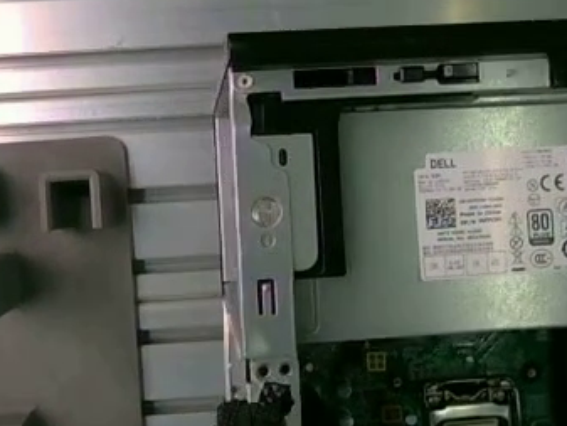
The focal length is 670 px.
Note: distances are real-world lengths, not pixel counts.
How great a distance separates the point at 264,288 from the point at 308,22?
0.708ft

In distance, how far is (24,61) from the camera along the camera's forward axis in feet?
1.18

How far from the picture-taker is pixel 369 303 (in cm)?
22.8

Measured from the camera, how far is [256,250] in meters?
0.21

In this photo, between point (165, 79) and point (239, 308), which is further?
point (165, 79)

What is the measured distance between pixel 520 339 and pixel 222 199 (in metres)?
0.18

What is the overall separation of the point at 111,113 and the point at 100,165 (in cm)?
3.0

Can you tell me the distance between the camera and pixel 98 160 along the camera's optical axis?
363 millimetres

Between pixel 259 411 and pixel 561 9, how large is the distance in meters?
0.34

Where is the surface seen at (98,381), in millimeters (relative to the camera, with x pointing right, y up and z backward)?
(-103, -93, -366)

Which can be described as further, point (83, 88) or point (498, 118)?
point (83, 88)

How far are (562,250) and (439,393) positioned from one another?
0.535ft

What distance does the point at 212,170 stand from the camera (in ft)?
1.23

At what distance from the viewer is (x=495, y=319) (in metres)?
0.23

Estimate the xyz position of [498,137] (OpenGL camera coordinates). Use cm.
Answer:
(7.2, 2.6, -23.2)

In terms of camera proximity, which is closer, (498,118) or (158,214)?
(498,118)

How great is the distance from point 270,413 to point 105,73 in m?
0.26

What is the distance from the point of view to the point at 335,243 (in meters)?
0.22

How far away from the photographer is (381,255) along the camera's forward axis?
8.98 inches

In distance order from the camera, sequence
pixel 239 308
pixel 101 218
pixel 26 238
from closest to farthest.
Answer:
pixel 239 308 → pixel 101 218 → pixel 26 238

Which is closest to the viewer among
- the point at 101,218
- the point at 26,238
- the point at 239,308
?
the point at 239,308

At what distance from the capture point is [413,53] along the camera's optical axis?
216mm

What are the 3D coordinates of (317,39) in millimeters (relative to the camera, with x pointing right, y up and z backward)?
(10, 55, -210)
